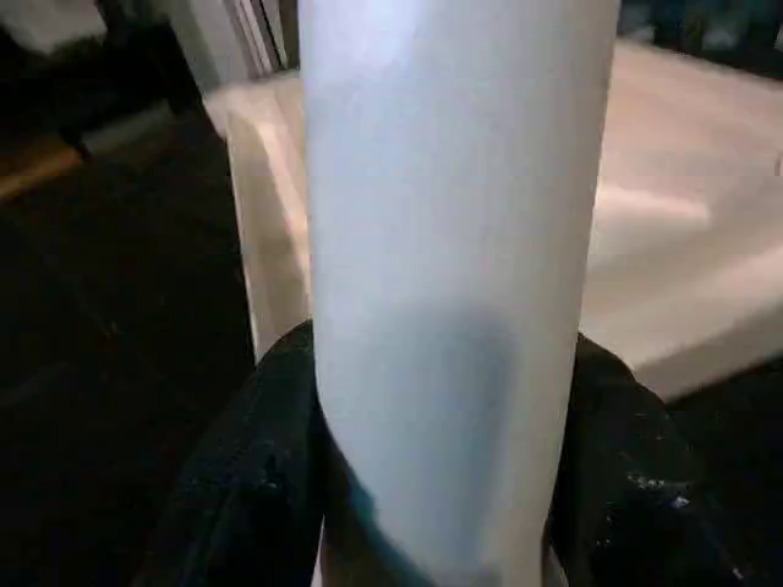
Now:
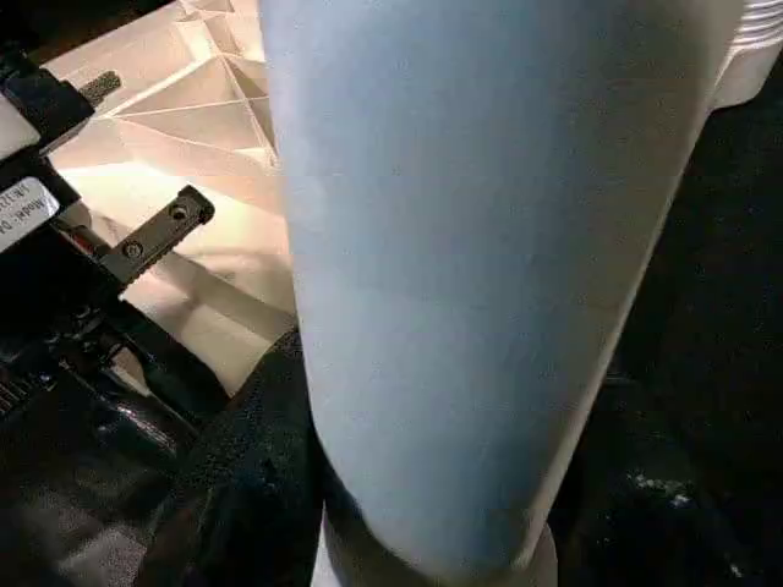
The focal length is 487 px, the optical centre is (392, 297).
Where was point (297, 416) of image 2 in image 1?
on the gripper
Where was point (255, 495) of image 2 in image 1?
on the gripper
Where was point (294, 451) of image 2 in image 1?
on the gripper
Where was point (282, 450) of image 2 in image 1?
on the gripper
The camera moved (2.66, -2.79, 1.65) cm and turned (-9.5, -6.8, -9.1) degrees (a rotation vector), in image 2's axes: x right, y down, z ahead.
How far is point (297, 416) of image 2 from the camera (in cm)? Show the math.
In image 1: it moves with the camera, so can't triangulate
Depth ≈ 7.2 cm
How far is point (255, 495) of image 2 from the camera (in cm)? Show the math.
In image 1: it moves with the camera, so can't triangulate
Depth ≈ 6.1 cm
